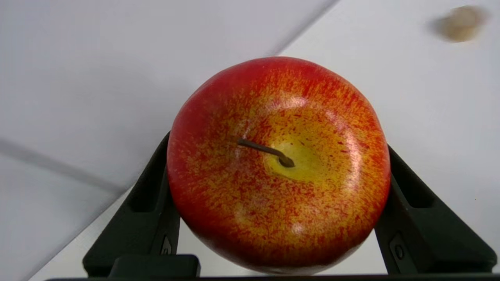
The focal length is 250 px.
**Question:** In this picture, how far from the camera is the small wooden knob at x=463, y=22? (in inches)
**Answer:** 11

